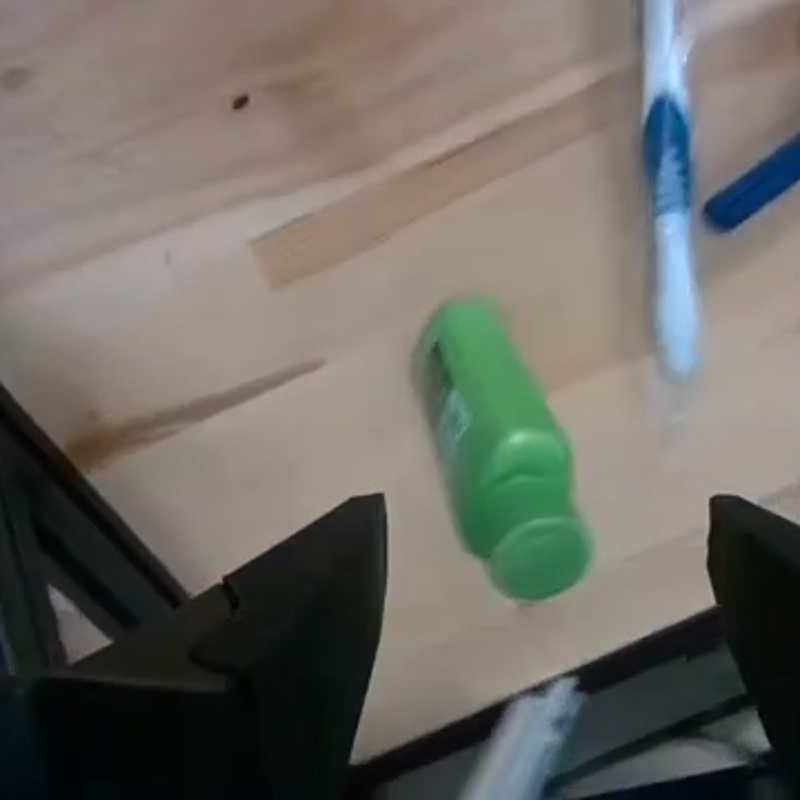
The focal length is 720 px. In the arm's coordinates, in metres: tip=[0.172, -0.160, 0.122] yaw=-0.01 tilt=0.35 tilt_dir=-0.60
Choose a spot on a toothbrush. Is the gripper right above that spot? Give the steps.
Toothbrush: pixel (663, 58)
Spot straight below the gripper: (389, 262)
Offset right in the image: about 0.076 m
Offset up in the image: about 0.054 m
Image right, in the arm's axes = (cos(yaw), sin(yaw)) = (cos(-0.01), sin(-0.01)) = (1.000, -0.010)
Image up, in the arm's axes = (-sin(yaw), cos(yaw)) = (0.010, 1.000)
Move = offset right * image right + offset up * image up = 0.076 * (1.000, -0.010) + 0.054 * (0.010, 1.000) = (0.077, 0.053) m
New position = tip + move = (0.172, -0.160) + (0.077, 0.053) = (0.249, -0.107) m
Length of the move = sqrt(0.077^2 + 0.053^2) = 0.093 m
Lined up (within 0.02 m)? 0.093 >= 0.02, so no
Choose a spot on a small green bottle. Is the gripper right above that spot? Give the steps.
Small green bottle: pixel (505, 452)
Spot straight below the gripper: (389, 262)
Offset right in the image: about 0.010 m
Offset up in the image: about -0.018 m
Image right, in the arm's axes = (cos(yaw), sin(yaw)) = (cos(-0.01), sin(-0.01)) = (1.000, -0.010)
Image up, in the arm's axes = (-sin(yaw), cos(yaw)) = (0.010, 1.000)
Move = offset right * image right + offset up * image up = 0.010 * (1.000, -0.010) + (-0.018) * (0.010, 1.000) = (0.010, -0.018) m
New position = tip + move = (0.172, -0.160) + (0.010, -0.018) = (0.182, -0.178) m
Length of the move = sqrt(0.010^2 + (-0.018)^2) = 0.021 m
Lined up (within 0.02 m)? 0.021 >= 0.02, so no
